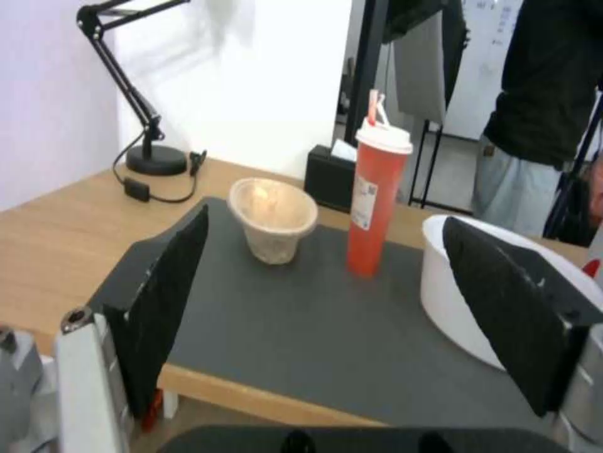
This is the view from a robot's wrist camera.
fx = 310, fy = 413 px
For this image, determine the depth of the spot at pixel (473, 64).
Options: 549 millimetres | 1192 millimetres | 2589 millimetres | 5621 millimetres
2589 millimetres
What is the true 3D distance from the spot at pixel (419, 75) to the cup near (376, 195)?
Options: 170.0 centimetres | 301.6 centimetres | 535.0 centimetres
170.0 centimetres
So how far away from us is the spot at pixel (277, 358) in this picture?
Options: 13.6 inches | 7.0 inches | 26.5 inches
13.6 inches
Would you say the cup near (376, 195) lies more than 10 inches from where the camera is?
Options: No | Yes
Yes
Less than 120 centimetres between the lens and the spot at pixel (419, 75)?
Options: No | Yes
No
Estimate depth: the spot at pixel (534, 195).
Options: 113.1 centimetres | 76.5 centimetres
113.1 centimetres
